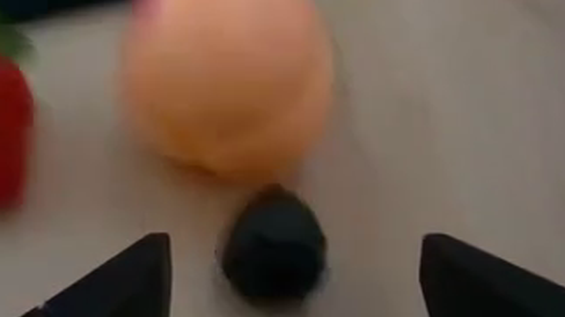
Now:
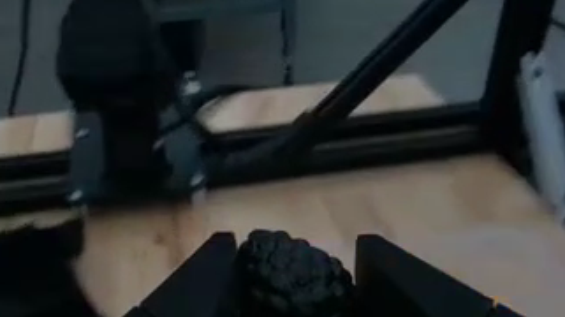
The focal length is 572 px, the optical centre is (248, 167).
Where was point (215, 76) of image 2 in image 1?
out of view
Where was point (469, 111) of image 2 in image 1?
out of view
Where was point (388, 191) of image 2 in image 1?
out of view
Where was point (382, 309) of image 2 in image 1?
on the gripper
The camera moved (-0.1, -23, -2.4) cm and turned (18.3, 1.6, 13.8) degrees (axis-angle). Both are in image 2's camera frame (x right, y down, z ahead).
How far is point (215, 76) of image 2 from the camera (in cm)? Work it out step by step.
Same point in image 1: out of view, so can't triangulate
Estimated depth ≈ 268.1 cm
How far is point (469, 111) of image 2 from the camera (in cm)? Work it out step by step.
Same point in image 1: out of view, so can't triangulate
Estimated depth ≈ 61.4 cm
